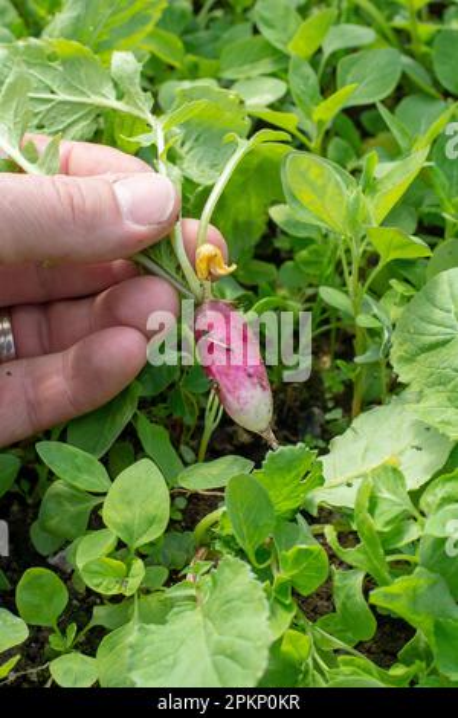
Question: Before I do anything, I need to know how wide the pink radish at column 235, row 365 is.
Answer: 1.6 centimetres.

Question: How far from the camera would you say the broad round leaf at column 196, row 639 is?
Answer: 38.7 centimetres.

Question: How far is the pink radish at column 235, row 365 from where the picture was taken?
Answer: 44.9 centimetres.

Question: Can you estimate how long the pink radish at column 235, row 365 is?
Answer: 4.4 centimetres.

